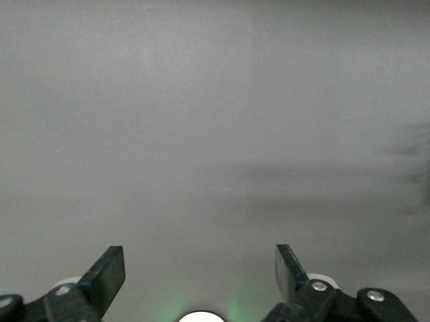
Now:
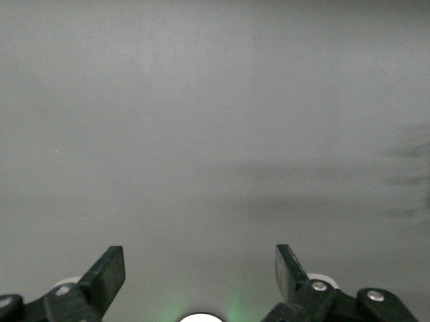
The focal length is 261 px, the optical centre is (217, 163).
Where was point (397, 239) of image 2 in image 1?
[396, 237]
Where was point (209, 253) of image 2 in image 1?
[209, 252]
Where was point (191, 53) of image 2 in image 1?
[190, 53]
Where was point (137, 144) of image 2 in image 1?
[137, 143]
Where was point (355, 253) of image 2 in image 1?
[355, 252]
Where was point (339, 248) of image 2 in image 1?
[339, 247]
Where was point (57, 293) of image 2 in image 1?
on the gripper
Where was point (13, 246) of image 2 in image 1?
[13, 246]
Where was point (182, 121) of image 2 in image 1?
[182, 121]
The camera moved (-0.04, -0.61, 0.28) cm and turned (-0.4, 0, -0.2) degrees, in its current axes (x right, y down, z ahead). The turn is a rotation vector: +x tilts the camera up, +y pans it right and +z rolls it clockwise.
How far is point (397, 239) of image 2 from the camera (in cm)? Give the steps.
In image 1: (396, 237)
Lens distortion: small
Corrected for the turn = (396, 237) rotated by (0.4, 0, 0.2) degrees = (395, 236)
Parallax in y = 236 − 239 = -3 px, too small to triangulate
Estimated depth ≈ 62.4 cm
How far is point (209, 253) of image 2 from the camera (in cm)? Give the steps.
In image 1: (209, 252)
Lens distortion: small
Corrected for the turn = (209, 252) rotated by (0.4, 0, 0.2) degrees = (209, 250)
Parallax in y = 250 − 253 = -3 px, too small to triangulate
Estimated depth ≈ 64.1 cm
